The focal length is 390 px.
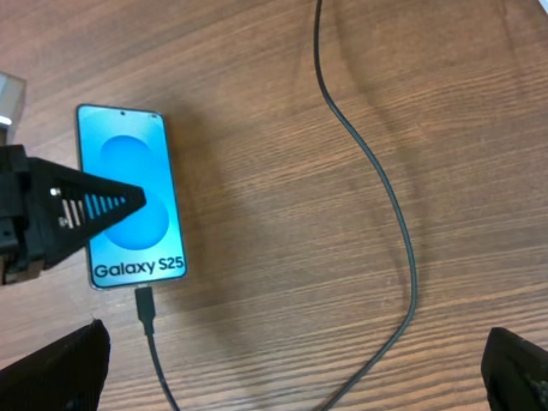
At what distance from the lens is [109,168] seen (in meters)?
0.305

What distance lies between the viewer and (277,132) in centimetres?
31.8

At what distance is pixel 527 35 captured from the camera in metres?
0.267

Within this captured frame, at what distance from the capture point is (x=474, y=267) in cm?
26.9

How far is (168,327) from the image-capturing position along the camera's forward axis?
336 mm

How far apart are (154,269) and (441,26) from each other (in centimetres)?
28.4

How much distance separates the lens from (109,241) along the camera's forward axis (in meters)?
0.288

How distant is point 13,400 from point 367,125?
10.81 inches

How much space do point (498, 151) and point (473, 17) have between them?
103mm

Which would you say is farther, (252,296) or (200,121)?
(200,121)

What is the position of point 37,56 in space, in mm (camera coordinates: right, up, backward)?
(-235, 148, -397)

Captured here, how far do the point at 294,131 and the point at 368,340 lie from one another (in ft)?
0.565

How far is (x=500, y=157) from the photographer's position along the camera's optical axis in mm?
268

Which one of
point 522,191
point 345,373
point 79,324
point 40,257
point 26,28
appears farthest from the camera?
point 26,28

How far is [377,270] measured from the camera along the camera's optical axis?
0.947 ft

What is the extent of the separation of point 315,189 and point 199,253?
11.2 cm

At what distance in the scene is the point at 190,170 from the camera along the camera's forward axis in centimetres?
33.9

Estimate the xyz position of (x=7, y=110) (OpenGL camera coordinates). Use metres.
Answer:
(-0.167, 0.060, -0.252)

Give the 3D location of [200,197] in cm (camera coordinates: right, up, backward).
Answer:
(-6.1, 0.7, -33.5)

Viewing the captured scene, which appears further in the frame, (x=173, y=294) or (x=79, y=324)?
(x=79, y=324)

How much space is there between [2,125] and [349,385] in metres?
0.295

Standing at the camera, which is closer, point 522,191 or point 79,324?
point 522,191

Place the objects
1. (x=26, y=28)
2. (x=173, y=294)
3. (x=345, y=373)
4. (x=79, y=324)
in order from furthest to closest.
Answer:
(x=26, y=28), (x=79, y=324), (x=173, y=294), (x=345, y=373)
